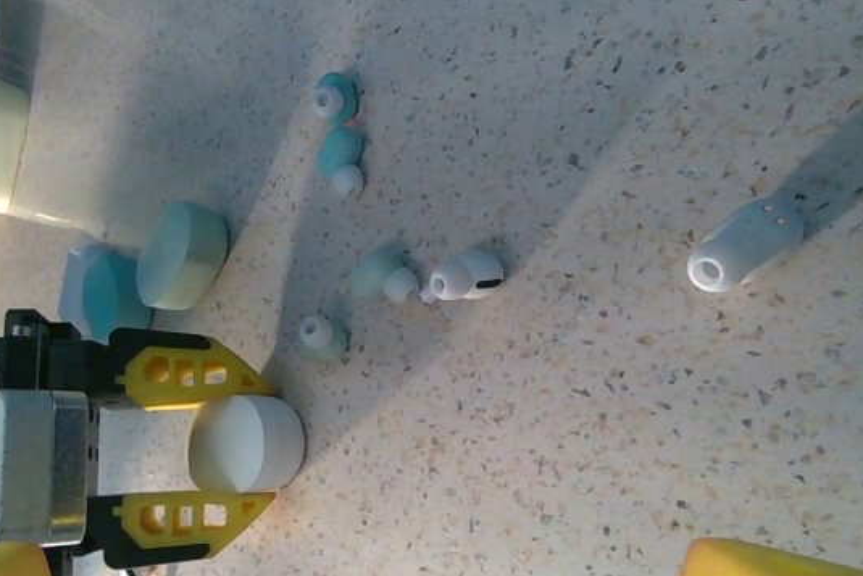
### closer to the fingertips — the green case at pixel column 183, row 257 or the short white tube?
The short white tube

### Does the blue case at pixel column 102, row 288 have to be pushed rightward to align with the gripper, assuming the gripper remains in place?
Yes

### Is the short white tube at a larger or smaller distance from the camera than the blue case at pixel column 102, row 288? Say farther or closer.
Closer

